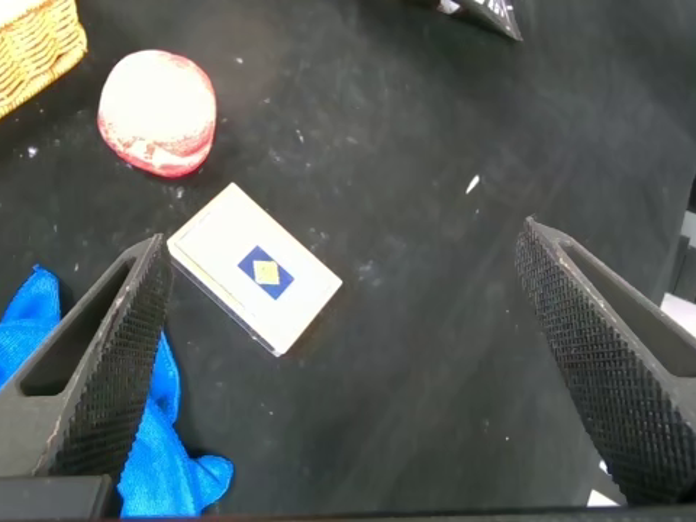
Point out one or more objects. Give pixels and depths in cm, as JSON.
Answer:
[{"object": "box", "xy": [254, 268], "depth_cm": 28.4}]

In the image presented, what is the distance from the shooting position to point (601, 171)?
0.46 meters

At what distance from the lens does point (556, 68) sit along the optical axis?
0.48 metres

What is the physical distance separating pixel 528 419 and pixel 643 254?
0.20 meters

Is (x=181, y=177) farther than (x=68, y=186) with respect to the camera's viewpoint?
Yes

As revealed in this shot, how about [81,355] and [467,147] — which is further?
[467,147]

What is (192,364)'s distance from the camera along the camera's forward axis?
269mm

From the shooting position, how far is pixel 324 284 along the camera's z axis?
0.30 meters

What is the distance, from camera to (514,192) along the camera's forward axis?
16.04 inches

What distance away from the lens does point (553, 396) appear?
0.36 m

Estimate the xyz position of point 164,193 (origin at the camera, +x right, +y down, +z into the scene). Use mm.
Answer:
(-119, -44, 294)

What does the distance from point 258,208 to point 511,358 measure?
0.21 meters

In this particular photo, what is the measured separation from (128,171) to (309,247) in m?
0.13

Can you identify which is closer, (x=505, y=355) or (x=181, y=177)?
(x=181, y=177)

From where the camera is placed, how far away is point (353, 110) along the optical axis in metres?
0.37

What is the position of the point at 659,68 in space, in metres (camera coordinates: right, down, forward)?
(0.340, -0.211, 0.543)

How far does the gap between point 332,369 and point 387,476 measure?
73 mm

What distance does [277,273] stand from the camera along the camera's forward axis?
0.29 metres
